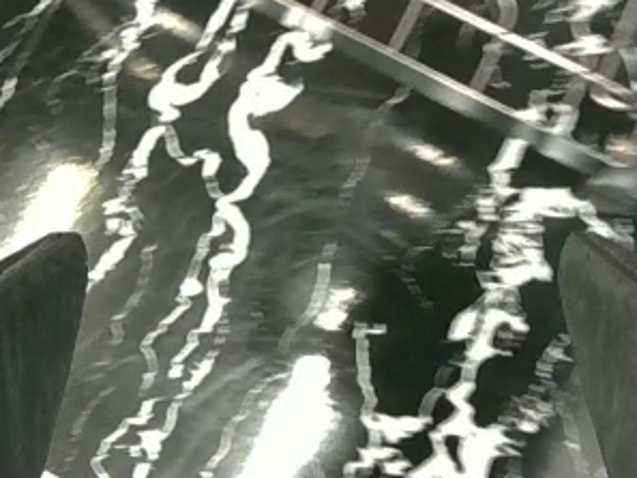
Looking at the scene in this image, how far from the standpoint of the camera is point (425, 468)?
0.38 m

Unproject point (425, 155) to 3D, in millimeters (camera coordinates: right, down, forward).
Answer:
(50, -39, 391)

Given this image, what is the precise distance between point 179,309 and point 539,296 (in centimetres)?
16.4

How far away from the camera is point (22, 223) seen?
401mm

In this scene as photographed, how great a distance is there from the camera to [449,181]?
0.39 meters

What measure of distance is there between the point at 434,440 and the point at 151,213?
0.17m

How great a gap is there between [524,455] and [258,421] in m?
0.12

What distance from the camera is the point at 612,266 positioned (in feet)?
0.41

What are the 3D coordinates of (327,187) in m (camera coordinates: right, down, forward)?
(0.004, -0.025, 0.393)

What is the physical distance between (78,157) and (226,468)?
15.9cm

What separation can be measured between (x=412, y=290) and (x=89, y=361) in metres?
0.15

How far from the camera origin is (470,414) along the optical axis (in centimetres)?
38.2

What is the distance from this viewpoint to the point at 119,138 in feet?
1.32

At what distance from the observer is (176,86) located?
40.2 cm

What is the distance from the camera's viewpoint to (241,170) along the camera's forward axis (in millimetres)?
396

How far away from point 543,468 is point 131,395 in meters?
0.19

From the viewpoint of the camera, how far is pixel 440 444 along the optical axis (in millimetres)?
381

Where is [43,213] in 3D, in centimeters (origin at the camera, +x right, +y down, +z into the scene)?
(-13.0, -1.3, 40.1)
